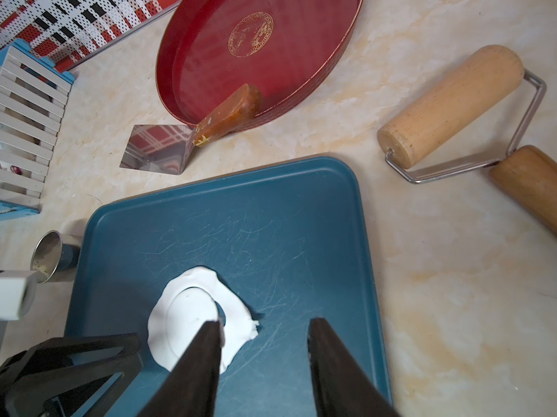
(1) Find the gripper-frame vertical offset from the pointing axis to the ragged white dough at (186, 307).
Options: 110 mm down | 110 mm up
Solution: 110 mm down
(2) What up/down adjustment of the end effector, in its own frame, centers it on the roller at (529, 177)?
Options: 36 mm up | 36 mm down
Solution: 36 mm up
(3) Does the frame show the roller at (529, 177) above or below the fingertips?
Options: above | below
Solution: above
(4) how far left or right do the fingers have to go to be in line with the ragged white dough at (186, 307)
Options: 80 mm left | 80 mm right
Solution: 80 mm left
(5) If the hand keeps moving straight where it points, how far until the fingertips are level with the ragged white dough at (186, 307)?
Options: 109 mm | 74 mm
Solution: 109 mm
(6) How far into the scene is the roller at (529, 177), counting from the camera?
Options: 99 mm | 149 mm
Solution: 149 mm
